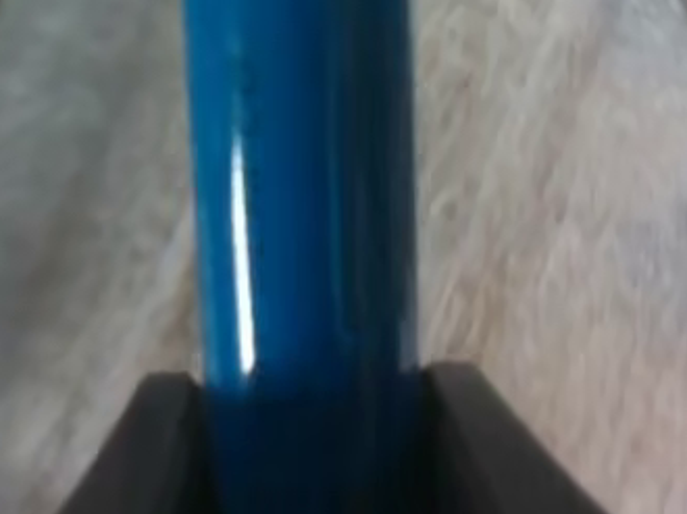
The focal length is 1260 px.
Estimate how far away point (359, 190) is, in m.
0.082
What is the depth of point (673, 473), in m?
0.265
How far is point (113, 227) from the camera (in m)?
0.290
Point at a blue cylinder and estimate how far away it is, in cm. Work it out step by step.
Position in the image: (298, 7)
Edges: (198, 226), (413, 219)
Size in the image = sqrt((413 - 198)^2 + (226 - 219)^2) = 215 px
Actual size ≈ 1.4 cm
Distance from the camera = focal length * actual size / size in the image = 1260 * 1.4 / 215 = 8.2 cm
